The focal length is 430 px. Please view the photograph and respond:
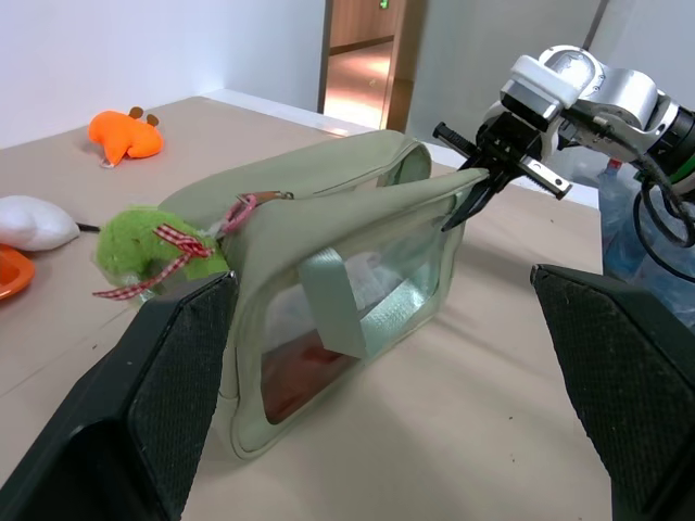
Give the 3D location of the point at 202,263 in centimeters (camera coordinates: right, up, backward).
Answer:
(-6.8, -0.1, -19.5)

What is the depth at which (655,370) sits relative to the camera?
0.06 m

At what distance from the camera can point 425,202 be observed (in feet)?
0.89

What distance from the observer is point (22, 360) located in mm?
303

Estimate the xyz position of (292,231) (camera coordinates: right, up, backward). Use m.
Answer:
(-0.028, 0.014, -0.205)

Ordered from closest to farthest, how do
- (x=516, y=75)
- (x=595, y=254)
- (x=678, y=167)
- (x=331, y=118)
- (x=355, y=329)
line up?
1. (x=355, y=329)
2. (x=516, y=75)
3. (x=678, y=167)
4. (x=595, y=254)
5. (x=331, y=118)

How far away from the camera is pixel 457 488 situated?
26.1cm

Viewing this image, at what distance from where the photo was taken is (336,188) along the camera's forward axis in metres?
0.25

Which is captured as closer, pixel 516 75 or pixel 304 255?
pixel 304 255

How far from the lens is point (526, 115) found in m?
0.30

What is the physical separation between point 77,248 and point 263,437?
285 millimetres

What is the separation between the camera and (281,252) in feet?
0.65

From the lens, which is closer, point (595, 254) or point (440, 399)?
point (440, 399)

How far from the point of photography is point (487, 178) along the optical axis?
1.074ft

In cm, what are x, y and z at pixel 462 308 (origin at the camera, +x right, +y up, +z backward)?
(10.3, -4.6, -40.6)

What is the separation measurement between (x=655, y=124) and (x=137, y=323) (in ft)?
1.31

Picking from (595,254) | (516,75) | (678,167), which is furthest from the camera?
(595,254)

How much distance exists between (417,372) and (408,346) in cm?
2.8

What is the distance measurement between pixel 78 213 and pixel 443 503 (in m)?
0.45

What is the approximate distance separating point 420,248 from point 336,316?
0.402ft

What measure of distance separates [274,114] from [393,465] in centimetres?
70.2

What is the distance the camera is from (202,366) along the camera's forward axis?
0.264 ft

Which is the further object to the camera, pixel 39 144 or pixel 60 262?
pixel 39 144
